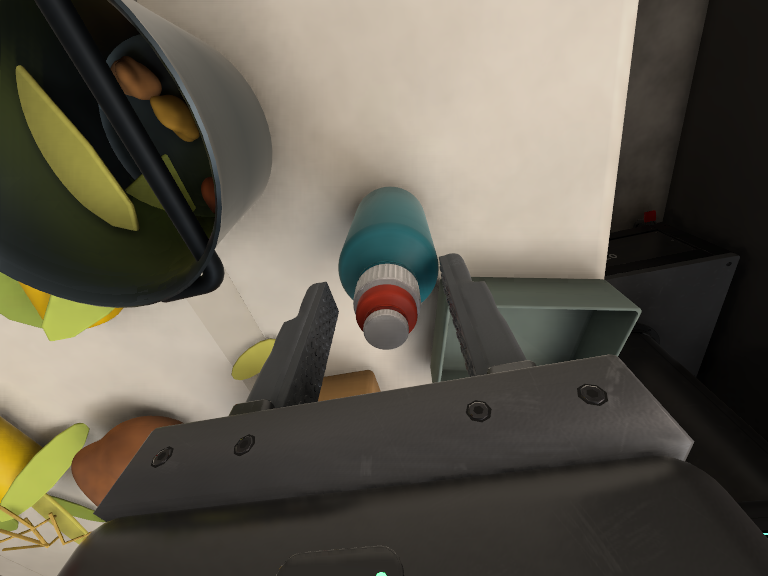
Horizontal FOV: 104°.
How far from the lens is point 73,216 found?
17.9 centimetres

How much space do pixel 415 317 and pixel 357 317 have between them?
24 mm

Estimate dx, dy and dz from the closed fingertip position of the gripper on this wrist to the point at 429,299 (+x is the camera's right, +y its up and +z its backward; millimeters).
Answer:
(40, -12, -117)

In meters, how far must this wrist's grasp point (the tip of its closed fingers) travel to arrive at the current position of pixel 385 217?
0.035

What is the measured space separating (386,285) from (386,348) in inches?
1.00

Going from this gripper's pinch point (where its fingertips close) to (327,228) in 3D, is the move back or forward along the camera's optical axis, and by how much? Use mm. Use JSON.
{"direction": "forward", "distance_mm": 86}

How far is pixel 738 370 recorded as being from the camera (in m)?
0.808

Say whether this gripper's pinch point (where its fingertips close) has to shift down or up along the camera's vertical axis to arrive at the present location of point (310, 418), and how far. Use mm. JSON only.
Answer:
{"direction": "down", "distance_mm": 31}

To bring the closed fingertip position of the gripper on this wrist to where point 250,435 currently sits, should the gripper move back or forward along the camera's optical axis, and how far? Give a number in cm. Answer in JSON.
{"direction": "back", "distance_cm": 8.7}

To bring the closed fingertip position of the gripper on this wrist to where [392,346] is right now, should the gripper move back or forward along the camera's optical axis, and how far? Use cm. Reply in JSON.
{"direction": "back", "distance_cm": 3.4}

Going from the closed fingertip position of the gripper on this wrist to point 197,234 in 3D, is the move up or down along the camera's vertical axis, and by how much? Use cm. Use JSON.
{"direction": "up", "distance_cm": 2.4}

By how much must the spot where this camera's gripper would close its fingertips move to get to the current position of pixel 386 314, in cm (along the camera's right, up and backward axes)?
(0.0, -1.1, 4.1)

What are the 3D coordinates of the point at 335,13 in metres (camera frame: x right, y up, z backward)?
(-0.028, 0.158, -0.174)

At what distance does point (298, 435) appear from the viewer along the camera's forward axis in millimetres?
65

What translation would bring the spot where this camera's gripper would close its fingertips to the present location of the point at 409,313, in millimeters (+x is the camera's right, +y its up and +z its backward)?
(9, -12, 32)

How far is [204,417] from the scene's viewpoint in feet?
1.211

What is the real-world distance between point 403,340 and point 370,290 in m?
0.024

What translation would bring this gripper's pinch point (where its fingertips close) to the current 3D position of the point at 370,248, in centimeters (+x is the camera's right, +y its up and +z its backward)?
(-0.8, 1.8, 0.8)

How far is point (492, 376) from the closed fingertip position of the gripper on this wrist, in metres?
0.095

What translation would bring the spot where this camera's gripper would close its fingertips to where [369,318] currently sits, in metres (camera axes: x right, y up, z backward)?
(-0.007, -0.013, 0.039)
